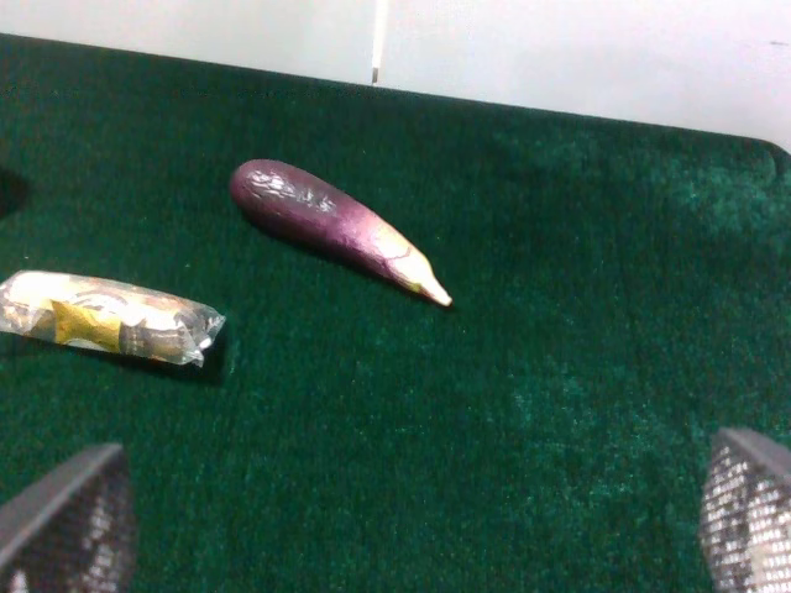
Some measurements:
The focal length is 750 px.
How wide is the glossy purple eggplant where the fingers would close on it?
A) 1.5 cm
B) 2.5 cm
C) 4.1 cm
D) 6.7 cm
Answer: C)
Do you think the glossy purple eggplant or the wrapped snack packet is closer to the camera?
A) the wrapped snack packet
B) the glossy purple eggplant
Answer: A)
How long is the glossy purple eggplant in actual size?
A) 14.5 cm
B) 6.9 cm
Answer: A)
